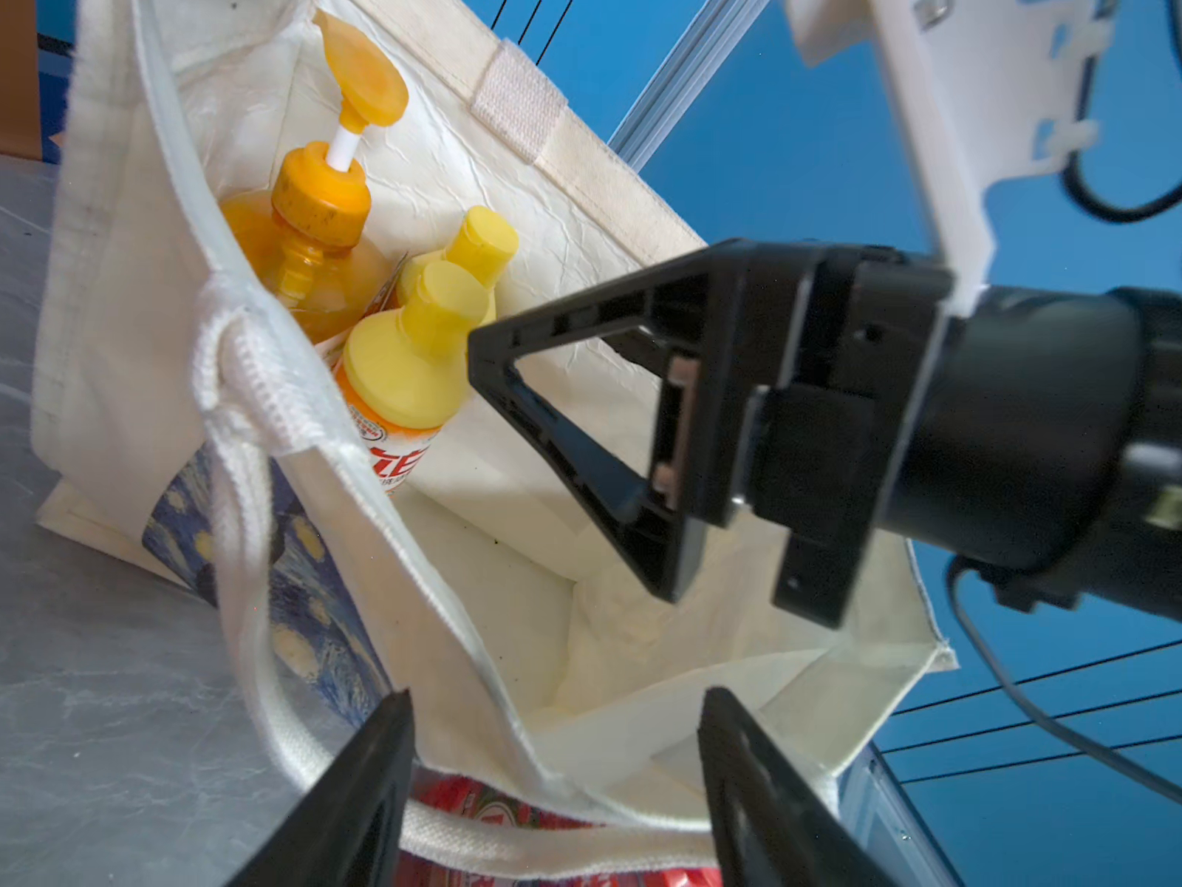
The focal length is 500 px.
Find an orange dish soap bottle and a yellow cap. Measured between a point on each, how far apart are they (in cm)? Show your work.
Orange dish soap bottle: at (402, 377), depth ≈ 20.5 cm
Yellow cap: at (482, 247), depth ≈ 21.9 cm
Gap across the image ≈ 6.3 cm
Depth gap = 21.9 - 20.5 = 1.4 cm
Total distance = sqrt(gap across the image^2 + depth gap^2) = sqrt(6.3^2 + 1.4^2) = 6.5 cm
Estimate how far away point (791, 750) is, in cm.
16.9
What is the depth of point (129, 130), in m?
0.128
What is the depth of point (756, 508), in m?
0.115
